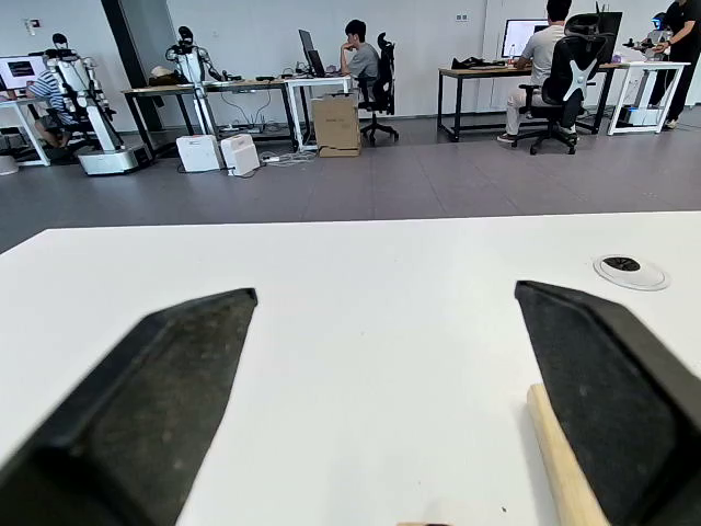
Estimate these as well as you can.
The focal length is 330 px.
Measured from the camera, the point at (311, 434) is 21.2 cm away.
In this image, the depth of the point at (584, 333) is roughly 6.7 cm.
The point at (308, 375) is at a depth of 25.2 cm.
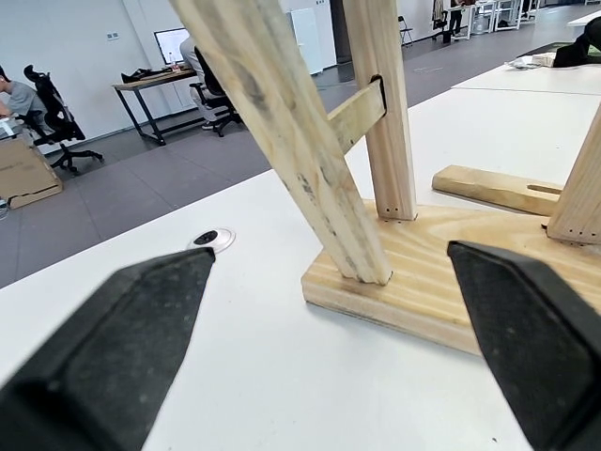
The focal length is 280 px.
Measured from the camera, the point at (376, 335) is 21.6 cm away.
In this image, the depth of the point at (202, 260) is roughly 9.0 cm.
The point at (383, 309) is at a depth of 20.8 cm.
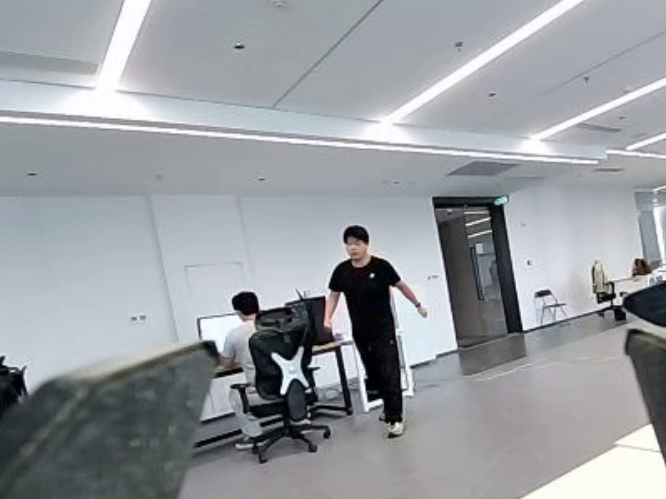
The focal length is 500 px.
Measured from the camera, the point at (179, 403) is 7.9 cm away.
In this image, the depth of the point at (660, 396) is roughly 7.4 cm.
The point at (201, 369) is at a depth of 8.8 cm.
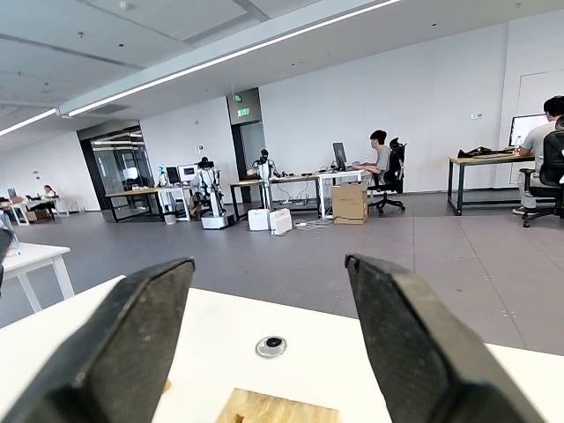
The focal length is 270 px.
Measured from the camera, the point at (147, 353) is 6.7 cm away.
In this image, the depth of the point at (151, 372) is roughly 6.8 cm.
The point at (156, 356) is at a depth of 7.1 cm.
